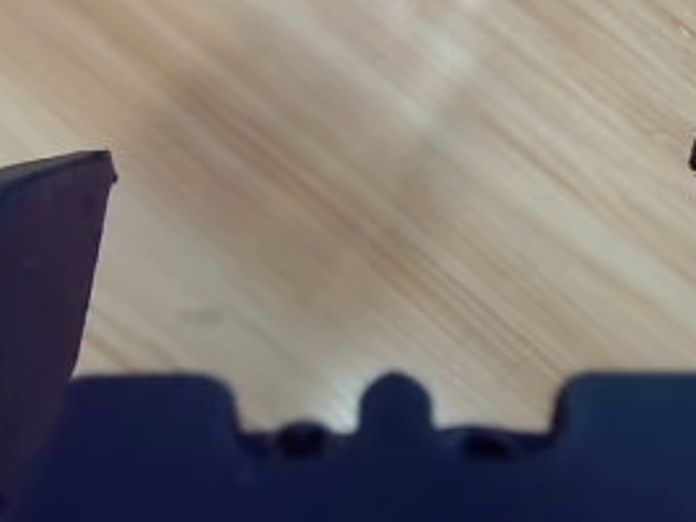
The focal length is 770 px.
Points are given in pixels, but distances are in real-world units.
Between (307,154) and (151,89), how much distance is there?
0.060 metres

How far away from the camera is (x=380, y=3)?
28.6 cm

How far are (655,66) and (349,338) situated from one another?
0.526 ft

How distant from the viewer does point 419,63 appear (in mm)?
286

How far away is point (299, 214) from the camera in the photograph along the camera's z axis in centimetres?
27.8

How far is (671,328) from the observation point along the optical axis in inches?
11.24

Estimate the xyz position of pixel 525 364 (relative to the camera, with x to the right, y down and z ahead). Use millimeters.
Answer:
(65, 38, 281)

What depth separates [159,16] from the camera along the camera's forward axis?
11.01 inches

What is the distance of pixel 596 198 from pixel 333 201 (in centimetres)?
10.0

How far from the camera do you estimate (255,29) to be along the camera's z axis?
28.2 cm

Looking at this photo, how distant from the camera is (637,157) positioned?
11.40 inches

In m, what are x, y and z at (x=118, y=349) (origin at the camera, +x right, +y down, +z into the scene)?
(-0.078, 0.030, 0.270)

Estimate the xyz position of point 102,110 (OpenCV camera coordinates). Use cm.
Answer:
(-8.7, -5.4, 27.6)

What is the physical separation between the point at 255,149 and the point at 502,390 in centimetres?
12.4

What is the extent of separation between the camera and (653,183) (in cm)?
28.9

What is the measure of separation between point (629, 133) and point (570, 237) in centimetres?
4.8

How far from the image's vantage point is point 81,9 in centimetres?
27.8

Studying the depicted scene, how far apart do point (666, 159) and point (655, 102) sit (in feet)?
0.076
